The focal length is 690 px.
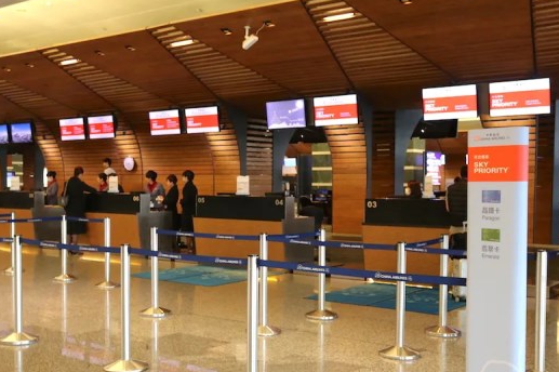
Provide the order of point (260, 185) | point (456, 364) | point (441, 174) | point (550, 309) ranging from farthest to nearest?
point (441, 174)
point (260, 185)
point (550, 309)
point (456, 364)

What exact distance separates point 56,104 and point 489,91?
10.4m

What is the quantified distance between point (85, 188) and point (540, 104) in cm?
816

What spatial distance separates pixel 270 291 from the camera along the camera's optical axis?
850 cm

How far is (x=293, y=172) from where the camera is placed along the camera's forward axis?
25.7m

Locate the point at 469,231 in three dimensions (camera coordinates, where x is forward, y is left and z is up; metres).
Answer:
(3.42, -0.94, -0.23)

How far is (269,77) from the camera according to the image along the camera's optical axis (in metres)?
12.5

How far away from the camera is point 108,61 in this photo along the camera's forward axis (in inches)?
504

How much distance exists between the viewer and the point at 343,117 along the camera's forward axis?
12.8 metres

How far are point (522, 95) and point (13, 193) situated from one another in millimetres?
10328

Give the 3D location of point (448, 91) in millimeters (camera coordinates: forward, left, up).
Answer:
(11479, -2781, 1557)

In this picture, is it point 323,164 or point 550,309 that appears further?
point 323,164

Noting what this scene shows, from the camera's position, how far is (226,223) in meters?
11.2

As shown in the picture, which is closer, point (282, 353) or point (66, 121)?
point (282, 353)

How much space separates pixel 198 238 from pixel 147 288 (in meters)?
2.93

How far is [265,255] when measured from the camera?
6.70m

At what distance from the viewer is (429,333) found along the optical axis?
6176 millimetres

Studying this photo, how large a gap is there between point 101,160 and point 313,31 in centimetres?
959

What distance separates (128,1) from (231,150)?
208 inches

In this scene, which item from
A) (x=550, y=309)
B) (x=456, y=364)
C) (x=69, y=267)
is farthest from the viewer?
(x=69, y=267)

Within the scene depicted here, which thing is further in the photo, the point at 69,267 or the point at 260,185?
the point at 260,185

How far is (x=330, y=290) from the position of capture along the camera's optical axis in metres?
8.62

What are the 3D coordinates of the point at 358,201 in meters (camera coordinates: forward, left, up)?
(14.18, -1.62, -0.32)
